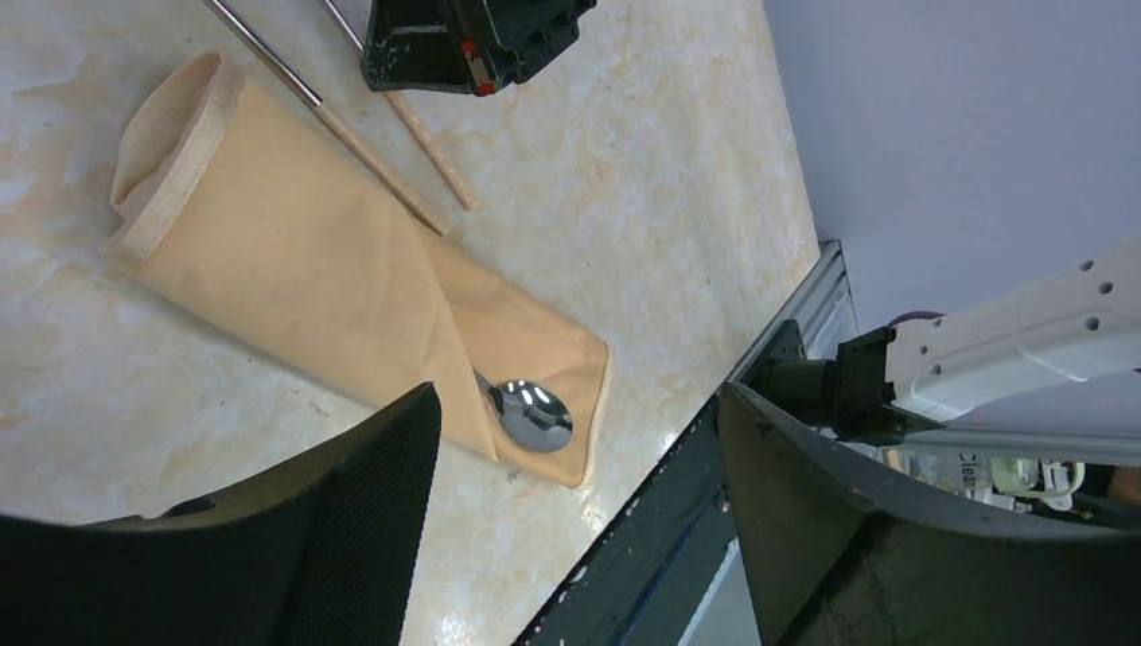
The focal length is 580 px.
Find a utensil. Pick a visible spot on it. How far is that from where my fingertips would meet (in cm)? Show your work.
Where the fingertips would meet: pixel (580, 399), depth ≈ 14.9 cm
Utensil: pixel (533, 411), depth ≈ 30.3 cm
Forward = object depth − fingertip depth = 30.3 − 14.9 = 15.4 cm
Right of the fingertips ≈ -2.4 cm
Down from the fingertips ≈ 2.6 cm
Straight-line distance = √(forward² + right² + down²) = √(15.4² + (-2.4)² + 2.6²) = 15.8 cm
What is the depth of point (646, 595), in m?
0.402
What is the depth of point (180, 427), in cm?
20.5
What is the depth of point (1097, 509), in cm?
112.4
